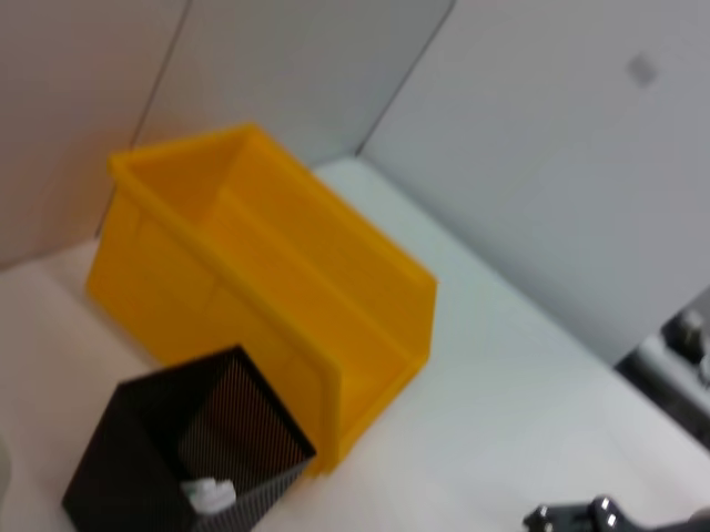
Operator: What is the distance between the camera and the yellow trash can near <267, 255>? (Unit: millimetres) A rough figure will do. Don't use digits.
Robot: five hundred twenty-one millimetres
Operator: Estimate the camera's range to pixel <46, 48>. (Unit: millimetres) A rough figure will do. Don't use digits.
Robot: three hundred forty-three millimetres
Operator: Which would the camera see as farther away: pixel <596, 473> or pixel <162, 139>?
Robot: pixel <596, 473>
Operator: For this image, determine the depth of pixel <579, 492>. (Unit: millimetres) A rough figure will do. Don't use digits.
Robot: five hundred seventy-five millimetres
